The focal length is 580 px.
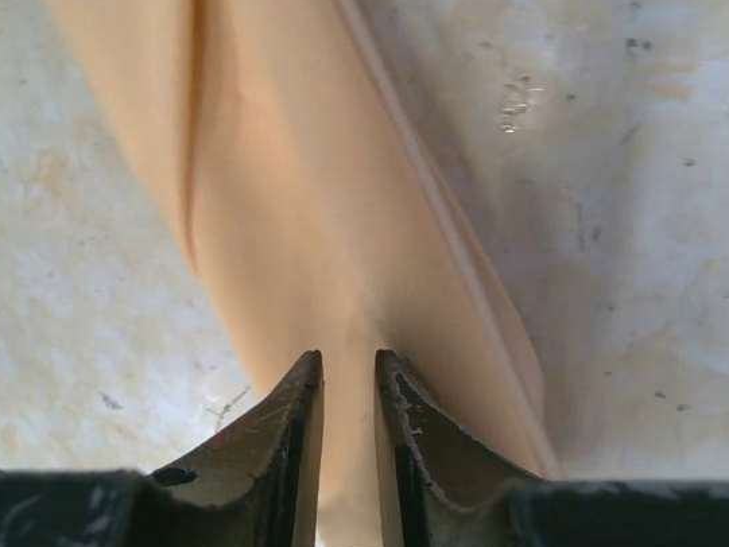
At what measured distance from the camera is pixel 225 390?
21.4 cm

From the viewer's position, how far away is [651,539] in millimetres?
31

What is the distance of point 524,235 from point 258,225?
79 mm

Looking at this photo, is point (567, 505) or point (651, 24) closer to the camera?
point (567, 505)

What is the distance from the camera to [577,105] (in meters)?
0.128

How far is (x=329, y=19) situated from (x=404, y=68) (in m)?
0.022

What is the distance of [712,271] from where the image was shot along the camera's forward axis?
0.127m

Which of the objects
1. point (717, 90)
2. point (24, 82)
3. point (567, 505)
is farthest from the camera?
point (24, 82)

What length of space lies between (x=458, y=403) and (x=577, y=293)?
0.042 metres

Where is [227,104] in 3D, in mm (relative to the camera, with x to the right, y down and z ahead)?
(-39, -48, 167)

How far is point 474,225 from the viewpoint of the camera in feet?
0.487

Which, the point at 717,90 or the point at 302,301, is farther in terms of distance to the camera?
the point at 302,301

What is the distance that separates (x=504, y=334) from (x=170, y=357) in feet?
0.438

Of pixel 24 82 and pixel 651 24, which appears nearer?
pixel 651 24

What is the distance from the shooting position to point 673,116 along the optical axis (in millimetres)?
121

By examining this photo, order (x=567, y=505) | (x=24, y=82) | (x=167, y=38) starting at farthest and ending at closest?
(x=24, y=82) → (x=167, y=38) → (x=567, y=505)

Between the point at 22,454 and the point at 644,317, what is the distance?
1.026 feet

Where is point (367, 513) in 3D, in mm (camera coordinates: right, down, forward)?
(1, 73, 176)

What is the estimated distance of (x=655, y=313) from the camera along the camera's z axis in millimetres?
135

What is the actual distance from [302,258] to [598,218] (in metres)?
0.082

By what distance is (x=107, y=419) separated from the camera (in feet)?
0.843

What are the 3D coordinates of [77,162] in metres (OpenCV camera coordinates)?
(-0.103, -0.040, 0.209)

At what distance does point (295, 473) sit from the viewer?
82 millimetres
